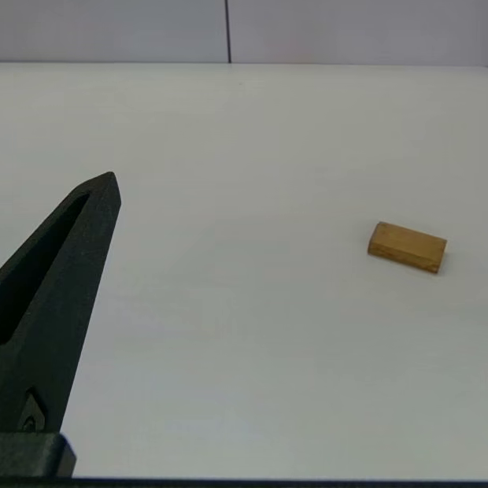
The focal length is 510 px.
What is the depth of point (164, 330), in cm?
37.1
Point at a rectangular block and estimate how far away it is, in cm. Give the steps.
Location: (407, 246)
Edges: (371, 236), (443, 257)
Size in pixels = √((443 - 371)² + (257 - 236)²) = 75 px
Physical size ≈ 5.9 cm
Depth = focal length × physical size / size in pixels = 510 × 5.9 / 75 = 40.1 cm
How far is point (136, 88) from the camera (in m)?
0.670
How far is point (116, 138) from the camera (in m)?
0.577
